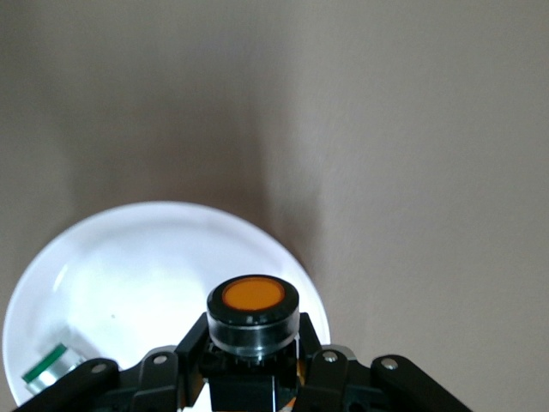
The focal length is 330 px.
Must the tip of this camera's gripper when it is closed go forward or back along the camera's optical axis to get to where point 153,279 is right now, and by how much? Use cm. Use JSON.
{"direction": "forward", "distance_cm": 3.1}

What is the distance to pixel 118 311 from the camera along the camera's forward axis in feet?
0.647

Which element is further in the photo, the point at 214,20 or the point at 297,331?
the point at 214,20

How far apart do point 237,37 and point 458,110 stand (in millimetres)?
133

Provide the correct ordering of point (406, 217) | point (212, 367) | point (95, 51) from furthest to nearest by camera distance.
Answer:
point (406, 217), point (95, 51), point (212, 367)

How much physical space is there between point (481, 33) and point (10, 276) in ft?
1.007

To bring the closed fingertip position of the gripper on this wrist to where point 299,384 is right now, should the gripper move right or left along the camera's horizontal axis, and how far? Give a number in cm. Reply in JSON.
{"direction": "right", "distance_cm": 1.9}

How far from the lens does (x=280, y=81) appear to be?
0.184 meters

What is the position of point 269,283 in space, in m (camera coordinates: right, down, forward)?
(-0.003, 0.030, 0.132)

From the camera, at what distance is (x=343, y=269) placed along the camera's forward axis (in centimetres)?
20.7

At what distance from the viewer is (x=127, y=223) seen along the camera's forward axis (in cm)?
18.3

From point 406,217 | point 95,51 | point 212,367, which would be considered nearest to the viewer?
point 212,367

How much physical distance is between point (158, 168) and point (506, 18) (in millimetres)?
213

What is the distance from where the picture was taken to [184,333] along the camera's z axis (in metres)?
0.203

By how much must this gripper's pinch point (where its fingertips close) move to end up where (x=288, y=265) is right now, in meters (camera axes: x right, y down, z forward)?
(0.018, -0.026, 0.030)

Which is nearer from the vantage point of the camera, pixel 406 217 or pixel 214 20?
pixel 214 20

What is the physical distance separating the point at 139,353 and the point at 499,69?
27.3 cm

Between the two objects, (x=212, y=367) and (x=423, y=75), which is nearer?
(x=212, y=367)

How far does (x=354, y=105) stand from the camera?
18.9 cm

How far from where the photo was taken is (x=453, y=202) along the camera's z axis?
8.02 inches

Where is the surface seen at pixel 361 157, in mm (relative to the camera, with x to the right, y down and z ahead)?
(50, -29, 195)

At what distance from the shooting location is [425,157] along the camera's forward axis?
0.197 m

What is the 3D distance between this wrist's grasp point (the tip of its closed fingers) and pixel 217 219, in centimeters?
6.1

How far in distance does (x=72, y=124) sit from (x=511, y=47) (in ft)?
0.822

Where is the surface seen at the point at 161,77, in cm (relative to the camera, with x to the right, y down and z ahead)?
(-6.2, -7.0, 17.9)

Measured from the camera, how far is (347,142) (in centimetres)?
19.3

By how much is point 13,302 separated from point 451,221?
10.09 inches
